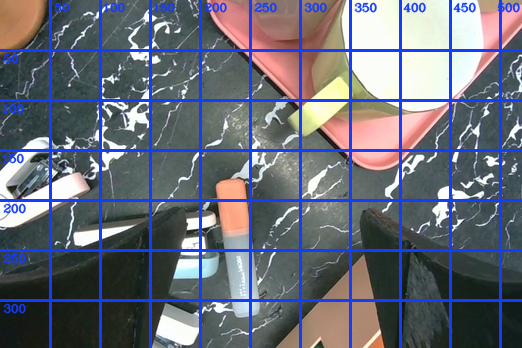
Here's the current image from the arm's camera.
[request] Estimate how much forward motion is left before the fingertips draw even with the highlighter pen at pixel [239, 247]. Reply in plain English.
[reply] Looking down the gripper's axis, the fingertips are behind the highlighter pen at pixel [239, 247] by 4.0 centimetres.
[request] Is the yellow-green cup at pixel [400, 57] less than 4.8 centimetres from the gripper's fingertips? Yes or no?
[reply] No
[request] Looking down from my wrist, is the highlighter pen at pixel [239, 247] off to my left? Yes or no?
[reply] Yes
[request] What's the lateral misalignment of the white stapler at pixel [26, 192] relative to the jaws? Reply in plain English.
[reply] Taken left-right from the claw, the white stapler at pixel [26, 192] is located 18.5 centimetres left.
